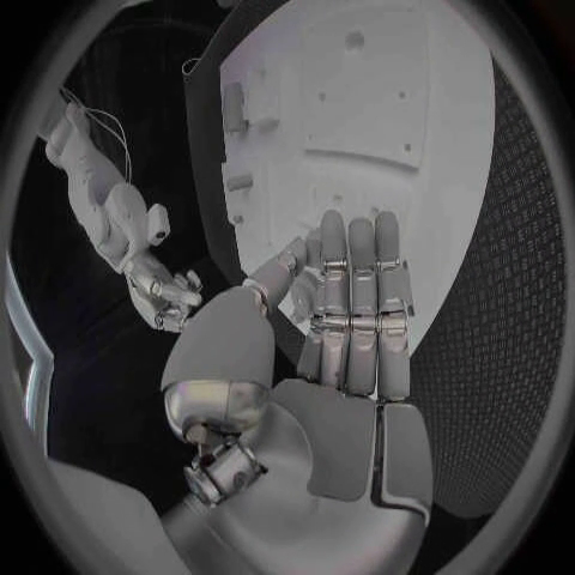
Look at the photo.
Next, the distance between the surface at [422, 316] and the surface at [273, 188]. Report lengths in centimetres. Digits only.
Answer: 21.1
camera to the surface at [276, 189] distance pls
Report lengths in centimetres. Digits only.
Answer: 20.2
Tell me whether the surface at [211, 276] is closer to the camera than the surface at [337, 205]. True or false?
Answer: false
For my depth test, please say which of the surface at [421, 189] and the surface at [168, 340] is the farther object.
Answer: surface at [168, 340]
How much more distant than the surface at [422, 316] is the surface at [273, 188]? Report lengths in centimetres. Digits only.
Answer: 8.7
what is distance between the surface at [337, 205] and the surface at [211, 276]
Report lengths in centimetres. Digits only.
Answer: 117.2
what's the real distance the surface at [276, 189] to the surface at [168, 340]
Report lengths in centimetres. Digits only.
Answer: 97.4
